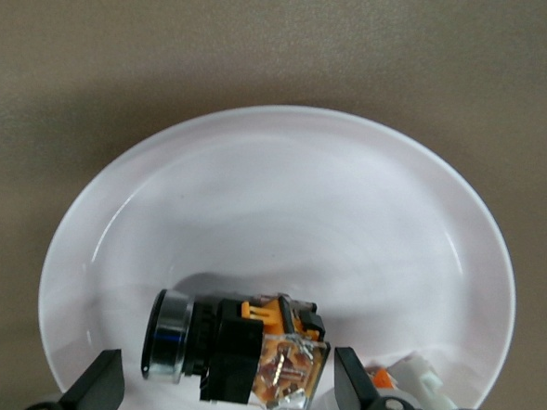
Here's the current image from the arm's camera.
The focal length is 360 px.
the round white plate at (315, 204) relative to the jaws, all three axes please
Answer: Right: 0.035 m, up: 0.070 m and back: 0.020 m
